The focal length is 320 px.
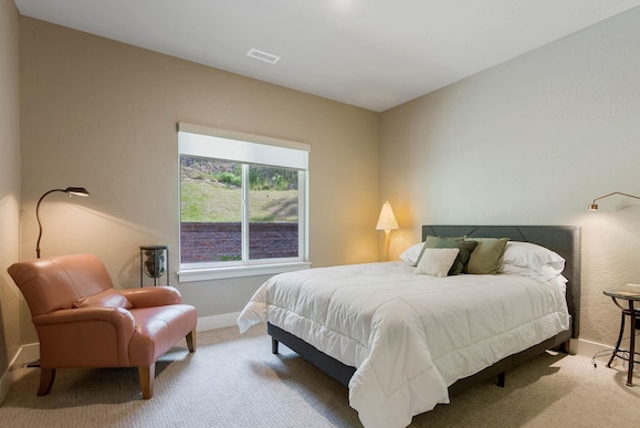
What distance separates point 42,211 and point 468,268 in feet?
12.2

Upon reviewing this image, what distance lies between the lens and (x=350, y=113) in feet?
15.2

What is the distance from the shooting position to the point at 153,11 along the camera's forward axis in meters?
2.68

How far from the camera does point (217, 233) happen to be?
371cm

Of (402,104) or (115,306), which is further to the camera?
(402,104)

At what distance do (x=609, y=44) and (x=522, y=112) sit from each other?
0.77 meters

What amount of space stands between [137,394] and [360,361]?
1560 mm

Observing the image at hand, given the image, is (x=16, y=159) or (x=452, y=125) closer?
(x=16, y=159)

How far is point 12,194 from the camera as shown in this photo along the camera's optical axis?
8.28ft

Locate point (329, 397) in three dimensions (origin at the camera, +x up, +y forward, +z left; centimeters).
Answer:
(-122, 210, -7)

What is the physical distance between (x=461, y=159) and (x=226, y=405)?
339 cm

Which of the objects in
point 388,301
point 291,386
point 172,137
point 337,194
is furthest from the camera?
point 337,194

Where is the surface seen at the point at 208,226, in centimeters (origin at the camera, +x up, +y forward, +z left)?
(-14, 366, 125)

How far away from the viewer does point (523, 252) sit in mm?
2704

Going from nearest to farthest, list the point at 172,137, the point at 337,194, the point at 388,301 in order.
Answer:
the point at 388,301, the point at 172,137, the point at 337,194

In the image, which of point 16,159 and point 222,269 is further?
point 222,269

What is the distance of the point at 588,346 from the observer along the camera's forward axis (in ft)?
8.73

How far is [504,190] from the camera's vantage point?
10.9 feet

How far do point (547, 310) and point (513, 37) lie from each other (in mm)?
2389

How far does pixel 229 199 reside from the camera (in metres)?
3.79

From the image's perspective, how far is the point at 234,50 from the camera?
3227 millimetres

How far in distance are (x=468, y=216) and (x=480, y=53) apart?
1.68 m

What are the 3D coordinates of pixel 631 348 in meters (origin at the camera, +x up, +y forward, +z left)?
(-0.96, 2.20, -2.22)
